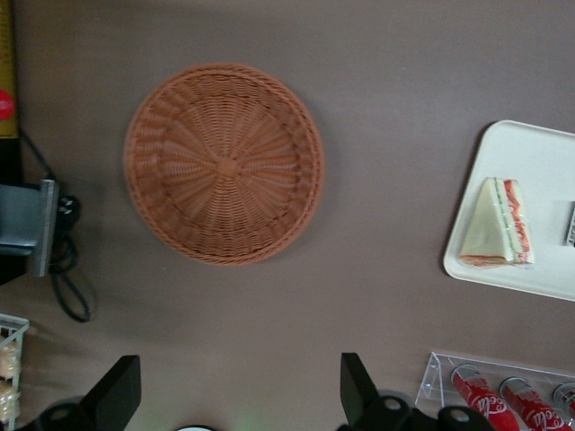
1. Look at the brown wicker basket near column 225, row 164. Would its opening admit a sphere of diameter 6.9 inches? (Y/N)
Y.
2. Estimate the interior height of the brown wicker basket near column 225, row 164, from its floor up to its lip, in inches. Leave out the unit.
1.6
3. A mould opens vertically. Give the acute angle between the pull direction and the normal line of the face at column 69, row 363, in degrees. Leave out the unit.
0
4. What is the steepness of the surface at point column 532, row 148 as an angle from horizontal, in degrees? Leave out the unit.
0
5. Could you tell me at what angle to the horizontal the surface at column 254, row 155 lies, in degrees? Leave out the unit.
1
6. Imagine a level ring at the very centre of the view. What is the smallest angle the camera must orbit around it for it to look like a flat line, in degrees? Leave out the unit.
78
